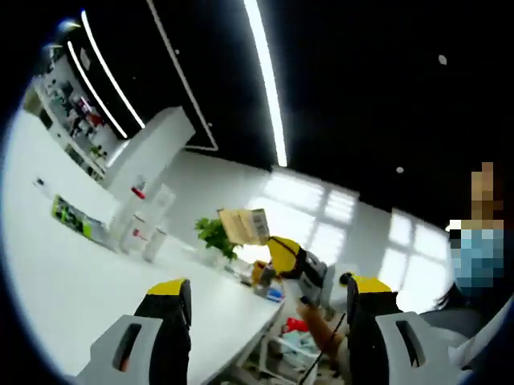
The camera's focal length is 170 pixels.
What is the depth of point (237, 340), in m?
0.203
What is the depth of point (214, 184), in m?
3.215
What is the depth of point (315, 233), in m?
2.540
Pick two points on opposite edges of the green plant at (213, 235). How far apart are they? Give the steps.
Real size ≈ 35.8 cm
Opposite edges: (201, 218), (231, 260)
Apparent size = √((231 − 201)² + (260 − 218)²) = 52 px
